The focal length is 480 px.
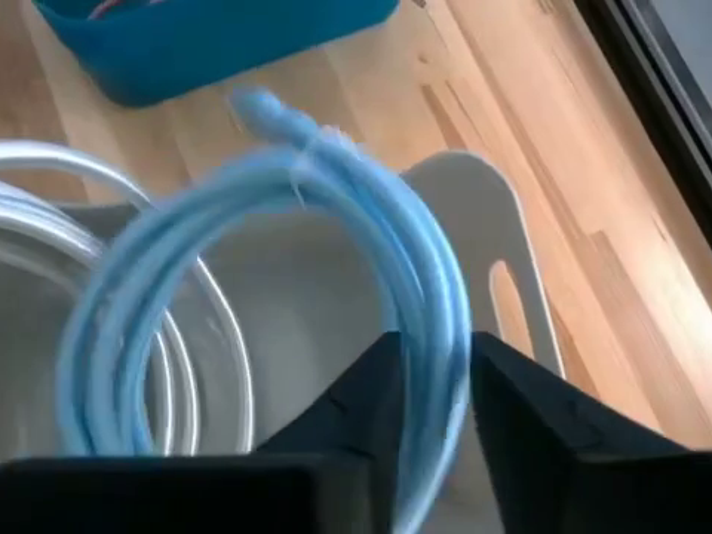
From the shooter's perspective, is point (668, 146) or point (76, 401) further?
point (668, 146)

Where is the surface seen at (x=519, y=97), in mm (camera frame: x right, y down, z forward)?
(100, -104, 285)

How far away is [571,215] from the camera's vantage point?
0.882 ft

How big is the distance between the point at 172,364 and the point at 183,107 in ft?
0.419

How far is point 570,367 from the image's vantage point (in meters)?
0.244

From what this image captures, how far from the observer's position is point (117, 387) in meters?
0.148

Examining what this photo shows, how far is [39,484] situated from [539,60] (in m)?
0.329

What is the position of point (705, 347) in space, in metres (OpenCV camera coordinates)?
(0.203, 0.047, 0.261)

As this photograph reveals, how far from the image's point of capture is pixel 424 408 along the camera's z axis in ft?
0.329

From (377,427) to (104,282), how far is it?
10.7 centimetres

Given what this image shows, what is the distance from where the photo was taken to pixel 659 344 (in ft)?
0.842

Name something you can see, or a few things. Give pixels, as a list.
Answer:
- light-blue cable [402, 282]

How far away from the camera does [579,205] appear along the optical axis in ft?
0.891

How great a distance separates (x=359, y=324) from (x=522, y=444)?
0.511ft

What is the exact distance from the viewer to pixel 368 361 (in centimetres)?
8.8

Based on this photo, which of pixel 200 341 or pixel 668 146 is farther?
pixel 668 146

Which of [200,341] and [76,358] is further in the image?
[200,341]

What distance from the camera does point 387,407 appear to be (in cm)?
7.4
